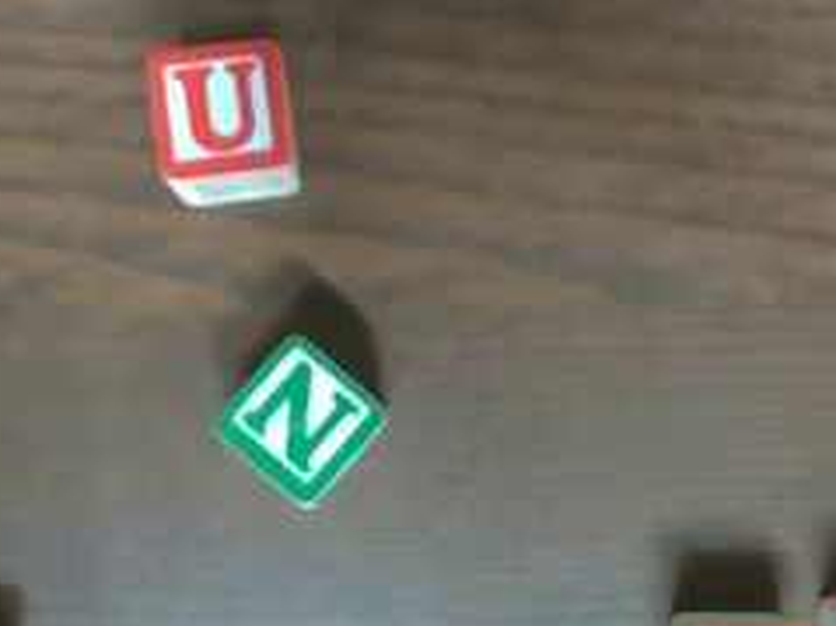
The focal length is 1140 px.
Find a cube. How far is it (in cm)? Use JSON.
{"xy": [225, 148], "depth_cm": 25.7}
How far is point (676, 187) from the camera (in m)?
0.29
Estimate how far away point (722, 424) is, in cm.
29.3
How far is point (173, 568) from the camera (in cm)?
28.3
